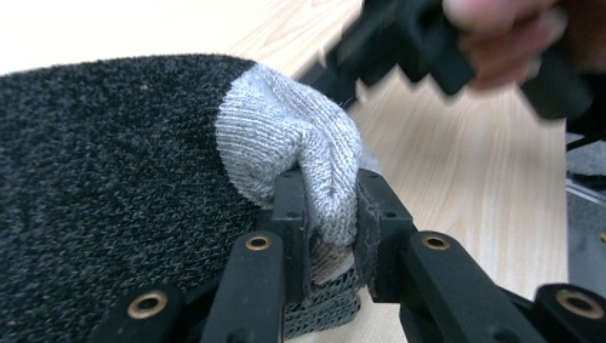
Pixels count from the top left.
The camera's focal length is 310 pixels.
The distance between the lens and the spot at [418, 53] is 4.2 inches.
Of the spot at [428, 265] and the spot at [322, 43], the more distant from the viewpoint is the spot at [322, 43].
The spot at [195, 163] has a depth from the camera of 4.3 inches.
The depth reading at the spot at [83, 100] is 3.9 inches.
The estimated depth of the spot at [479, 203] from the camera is 7.6 inches.
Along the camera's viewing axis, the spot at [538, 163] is 8.7 inches out.
